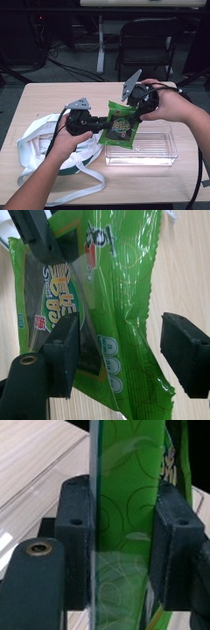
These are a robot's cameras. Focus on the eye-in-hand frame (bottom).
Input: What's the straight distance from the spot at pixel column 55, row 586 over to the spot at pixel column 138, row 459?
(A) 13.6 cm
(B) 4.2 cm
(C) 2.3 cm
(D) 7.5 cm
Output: B
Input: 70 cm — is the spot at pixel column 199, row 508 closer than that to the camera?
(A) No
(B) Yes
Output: B
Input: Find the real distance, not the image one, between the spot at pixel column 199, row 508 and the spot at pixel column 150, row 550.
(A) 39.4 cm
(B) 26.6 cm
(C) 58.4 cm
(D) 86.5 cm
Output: A
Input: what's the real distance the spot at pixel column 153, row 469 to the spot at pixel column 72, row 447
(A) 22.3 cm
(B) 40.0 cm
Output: B
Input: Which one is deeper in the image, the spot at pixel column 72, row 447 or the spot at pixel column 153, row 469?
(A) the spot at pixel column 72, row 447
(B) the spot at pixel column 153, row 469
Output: A
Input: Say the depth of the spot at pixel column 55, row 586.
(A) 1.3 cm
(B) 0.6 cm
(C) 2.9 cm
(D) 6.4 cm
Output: D
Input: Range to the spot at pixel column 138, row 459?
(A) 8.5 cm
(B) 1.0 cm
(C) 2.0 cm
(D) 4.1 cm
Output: A
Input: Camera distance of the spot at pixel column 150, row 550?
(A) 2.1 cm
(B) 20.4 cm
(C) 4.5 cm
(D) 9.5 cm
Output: D
